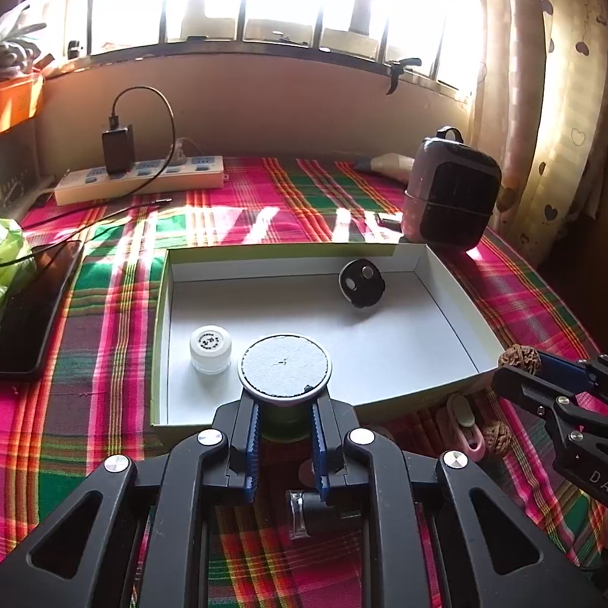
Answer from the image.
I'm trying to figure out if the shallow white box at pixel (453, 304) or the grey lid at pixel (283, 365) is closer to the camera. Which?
the grey lid

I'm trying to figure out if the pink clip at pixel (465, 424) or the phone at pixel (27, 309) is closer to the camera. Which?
the pink clip

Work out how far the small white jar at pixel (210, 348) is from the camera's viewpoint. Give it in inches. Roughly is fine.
7 in

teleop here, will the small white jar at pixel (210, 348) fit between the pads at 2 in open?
yes

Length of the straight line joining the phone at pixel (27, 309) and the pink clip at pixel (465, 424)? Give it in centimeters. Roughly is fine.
35 cm

